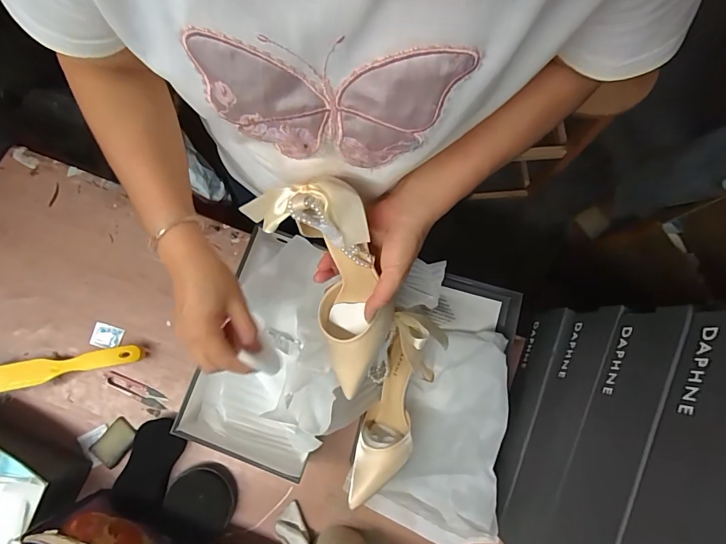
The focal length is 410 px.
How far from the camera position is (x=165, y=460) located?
56.8 cm

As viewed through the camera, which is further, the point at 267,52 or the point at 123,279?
the point at 123,279

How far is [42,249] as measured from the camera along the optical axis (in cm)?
61.3

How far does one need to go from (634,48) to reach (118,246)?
666 millimetres

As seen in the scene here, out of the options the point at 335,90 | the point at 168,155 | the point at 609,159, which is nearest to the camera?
the point at 335,90

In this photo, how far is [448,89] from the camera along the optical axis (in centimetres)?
27.4

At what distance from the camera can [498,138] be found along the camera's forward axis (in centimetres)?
38.7

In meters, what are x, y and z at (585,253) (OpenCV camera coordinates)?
(0.684, -0.057, 1.332)

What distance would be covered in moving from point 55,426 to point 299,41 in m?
0.636

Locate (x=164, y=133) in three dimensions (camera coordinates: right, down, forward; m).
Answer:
(-0.197, -0.137, 0.396)

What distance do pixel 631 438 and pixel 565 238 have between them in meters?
1.150

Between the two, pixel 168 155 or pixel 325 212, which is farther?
pixel 168 155

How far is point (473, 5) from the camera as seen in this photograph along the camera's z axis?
23.1 centimetres

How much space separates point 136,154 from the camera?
1.224ft

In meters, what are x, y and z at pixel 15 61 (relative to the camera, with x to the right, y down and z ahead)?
(-0.652, -0.394, 0.727)

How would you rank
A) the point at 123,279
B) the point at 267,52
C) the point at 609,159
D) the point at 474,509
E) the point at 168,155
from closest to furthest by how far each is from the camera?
the point at 267,52 < the point at 168,155 < the point at 474,509 < the point at 123,279 < the point at 609,159

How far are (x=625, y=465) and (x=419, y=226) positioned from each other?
0.271 metres

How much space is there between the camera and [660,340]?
0.393 metres

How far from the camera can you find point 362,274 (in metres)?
0.435

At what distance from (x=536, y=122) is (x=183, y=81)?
0.298 m

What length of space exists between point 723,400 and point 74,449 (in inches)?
28.88

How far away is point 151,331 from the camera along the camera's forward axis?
2.006 feet

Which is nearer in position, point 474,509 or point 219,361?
point 219,361
